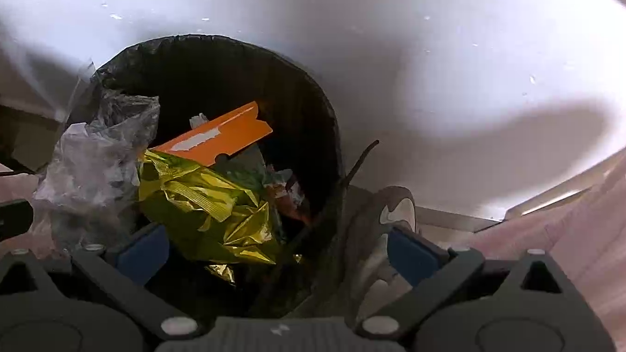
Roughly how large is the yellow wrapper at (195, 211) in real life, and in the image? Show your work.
Physical span ≈ 13.8 cm
Opposite edges: (140, 184), (279, 253)
Span in the image = sqrt((279 - 140)^2 + (253 - 184)^2) = 155 px
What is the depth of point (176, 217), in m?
0.281
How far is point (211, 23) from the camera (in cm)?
29.9
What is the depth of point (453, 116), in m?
0.334
